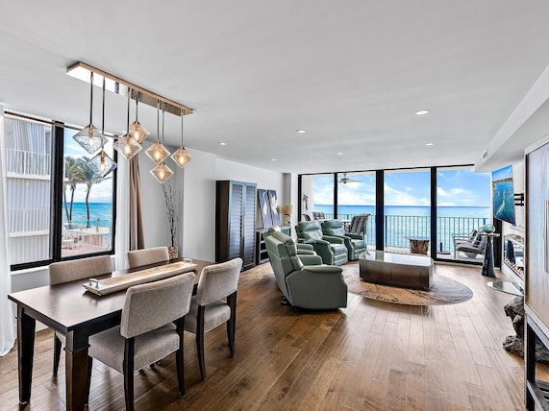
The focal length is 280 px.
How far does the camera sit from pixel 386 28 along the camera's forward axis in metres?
1.56

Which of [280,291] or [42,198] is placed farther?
[280,291]

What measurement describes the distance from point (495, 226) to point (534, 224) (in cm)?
537

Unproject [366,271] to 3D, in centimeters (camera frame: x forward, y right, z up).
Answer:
(519, 169, -122)

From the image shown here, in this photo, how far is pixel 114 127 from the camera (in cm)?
355

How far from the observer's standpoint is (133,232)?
396 cm

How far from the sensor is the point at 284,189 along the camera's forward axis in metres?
8.73

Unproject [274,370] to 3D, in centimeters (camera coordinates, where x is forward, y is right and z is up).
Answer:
(243, -1, -145)

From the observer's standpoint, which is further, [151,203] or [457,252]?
[457,252]

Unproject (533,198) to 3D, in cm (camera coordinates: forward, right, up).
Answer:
(195, 174, 5)

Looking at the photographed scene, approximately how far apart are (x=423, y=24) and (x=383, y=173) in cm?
640

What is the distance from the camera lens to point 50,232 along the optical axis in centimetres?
335

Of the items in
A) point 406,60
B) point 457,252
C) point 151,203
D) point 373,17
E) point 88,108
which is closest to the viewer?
point 373,17

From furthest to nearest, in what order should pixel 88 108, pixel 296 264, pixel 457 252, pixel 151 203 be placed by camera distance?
pixel 457 252
pixel 151 203
pixel 296 264
pixel 88 108

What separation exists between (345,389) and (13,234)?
3.81 m

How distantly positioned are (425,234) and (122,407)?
846 cm

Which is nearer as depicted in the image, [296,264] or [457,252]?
[296,264]

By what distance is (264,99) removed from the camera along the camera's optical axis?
261 centimetres

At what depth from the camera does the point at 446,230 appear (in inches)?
308

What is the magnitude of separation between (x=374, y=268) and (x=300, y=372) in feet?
10.3

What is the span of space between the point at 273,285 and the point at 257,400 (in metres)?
2.90

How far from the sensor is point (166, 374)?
2329mm

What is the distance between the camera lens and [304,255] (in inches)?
172
